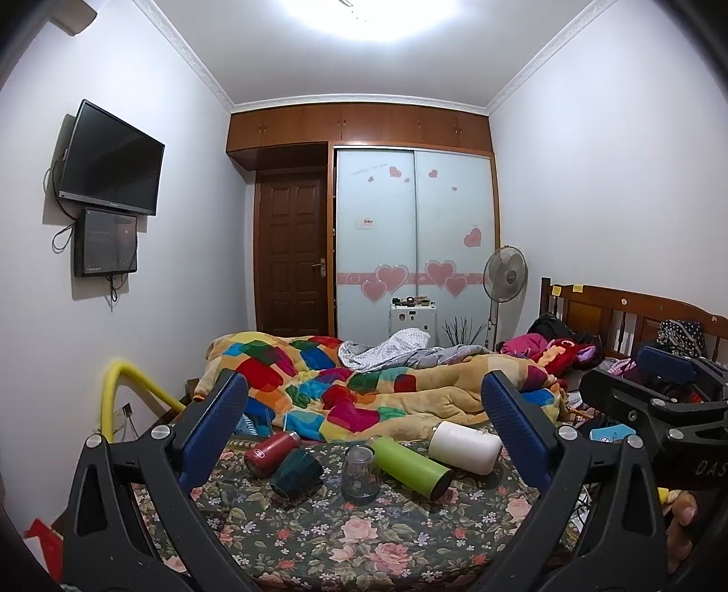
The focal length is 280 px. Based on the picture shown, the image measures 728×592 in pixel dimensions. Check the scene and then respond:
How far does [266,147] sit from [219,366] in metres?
2.081

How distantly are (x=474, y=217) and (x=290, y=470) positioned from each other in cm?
244.4

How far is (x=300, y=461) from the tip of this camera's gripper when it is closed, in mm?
395

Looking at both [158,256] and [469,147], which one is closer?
[158,256]

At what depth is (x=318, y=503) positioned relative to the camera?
37.5 cm

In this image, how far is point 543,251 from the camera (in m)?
1.678

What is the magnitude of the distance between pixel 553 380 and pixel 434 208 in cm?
181.8

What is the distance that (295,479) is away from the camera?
0.387 m

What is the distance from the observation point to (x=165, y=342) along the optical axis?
1.406 meters

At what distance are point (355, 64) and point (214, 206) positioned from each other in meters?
1.658

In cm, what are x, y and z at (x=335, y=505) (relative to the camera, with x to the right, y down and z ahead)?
(-5.0, 35.9, 37.4)

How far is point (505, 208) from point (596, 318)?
4.627ft

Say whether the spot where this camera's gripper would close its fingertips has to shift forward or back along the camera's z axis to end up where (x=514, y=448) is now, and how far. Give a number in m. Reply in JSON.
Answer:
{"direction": "back", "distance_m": 0.055}

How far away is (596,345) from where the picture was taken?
994 millimetres

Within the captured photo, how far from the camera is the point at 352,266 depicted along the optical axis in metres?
2.369

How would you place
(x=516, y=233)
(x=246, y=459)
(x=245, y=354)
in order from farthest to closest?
(x=516, y=233) > (x=245, y=354) > (x=246, y=459)

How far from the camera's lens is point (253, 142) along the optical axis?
216.7cm

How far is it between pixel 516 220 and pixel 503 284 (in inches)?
24.14

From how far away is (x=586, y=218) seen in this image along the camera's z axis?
3.867ft

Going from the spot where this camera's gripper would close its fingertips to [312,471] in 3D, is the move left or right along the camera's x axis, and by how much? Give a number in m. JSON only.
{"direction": "left", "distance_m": 0.091}

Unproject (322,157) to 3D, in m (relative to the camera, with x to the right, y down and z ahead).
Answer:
(-0.423, -1.368, 2.572)

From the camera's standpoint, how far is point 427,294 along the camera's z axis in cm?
238.9

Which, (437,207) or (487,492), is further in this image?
(437,207)

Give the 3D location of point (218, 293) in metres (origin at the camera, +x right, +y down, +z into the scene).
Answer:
(-1.291, -0.005, 2.230)

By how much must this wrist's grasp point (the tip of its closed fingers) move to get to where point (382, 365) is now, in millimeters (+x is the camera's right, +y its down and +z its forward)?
(72, 256, 980)

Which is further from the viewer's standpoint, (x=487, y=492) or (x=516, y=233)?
(x=516, y=233)

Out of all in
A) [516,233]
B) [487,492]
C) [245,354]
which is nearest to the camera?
[487,492]
